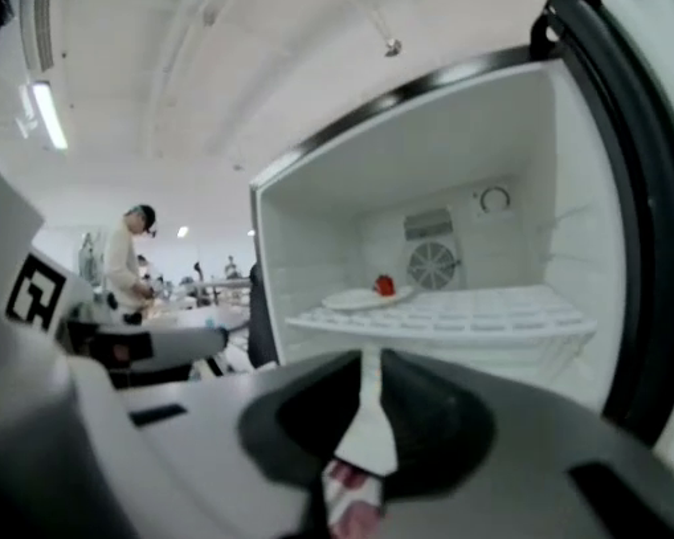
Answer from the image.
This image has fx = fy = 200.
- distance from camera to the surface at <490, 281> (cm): 26
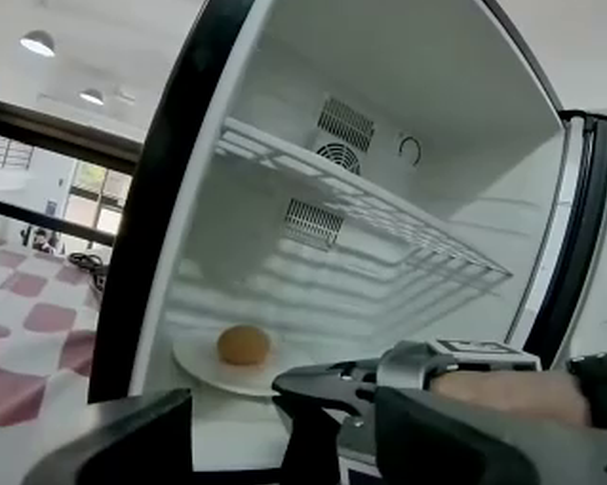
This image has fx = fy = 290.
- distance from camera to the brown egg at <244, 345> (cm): 28
